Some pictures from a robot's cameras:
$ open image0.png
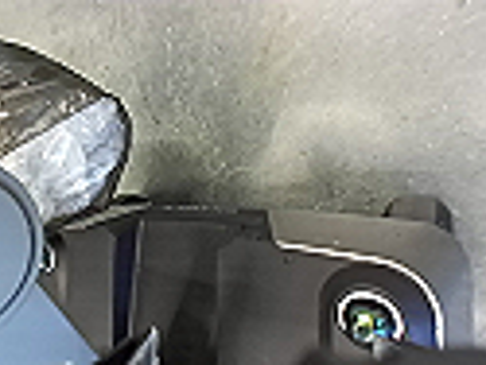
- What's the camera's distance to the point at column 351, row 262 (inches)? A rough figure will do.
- roughly 13 in
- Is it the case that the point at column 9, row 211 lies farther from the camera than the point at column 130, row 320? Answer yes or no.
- no
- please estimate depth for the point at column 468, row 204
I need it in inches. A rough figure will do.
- roughly 20 in
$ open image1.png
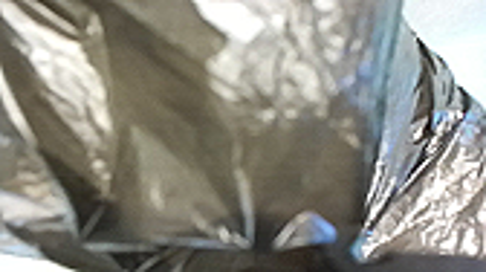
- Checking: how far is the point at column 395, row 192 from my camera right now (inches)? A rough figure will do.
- roughly 5 in
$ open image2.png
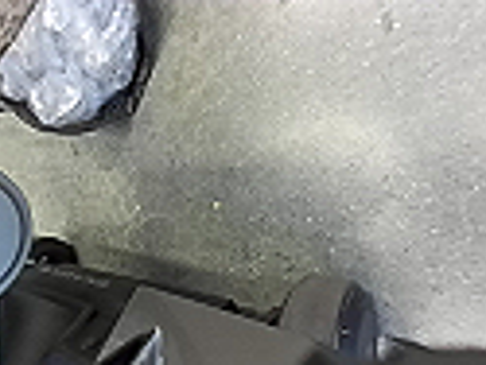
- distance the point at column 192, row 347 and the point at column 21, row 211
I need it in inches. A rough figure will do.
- roughly 8 in
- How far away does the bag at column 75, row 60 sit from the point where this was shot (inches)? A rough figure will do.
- roughly 19 in
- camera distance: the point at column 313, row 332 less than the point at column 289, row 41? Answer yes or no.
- yes
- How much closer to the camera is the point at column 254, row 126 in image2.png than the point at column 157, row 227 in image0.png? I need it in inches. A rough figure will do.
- 3 in
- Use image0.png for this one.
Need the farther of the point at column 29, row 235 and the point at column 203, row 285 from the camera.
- the point at column 203, row 285
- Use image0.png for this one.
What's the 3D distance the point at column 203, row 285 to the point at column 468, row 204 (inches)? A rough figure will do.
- roughly 15 in
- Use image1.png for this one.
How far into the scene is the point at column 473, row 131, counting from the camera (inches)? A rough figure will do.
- roughly 6 in
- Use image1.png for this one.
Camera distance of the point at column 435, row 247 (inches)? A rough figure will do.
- roughly 5 in
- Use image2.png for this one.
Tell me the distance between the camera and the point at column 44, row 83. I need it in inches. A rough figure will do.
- roughly 19 in
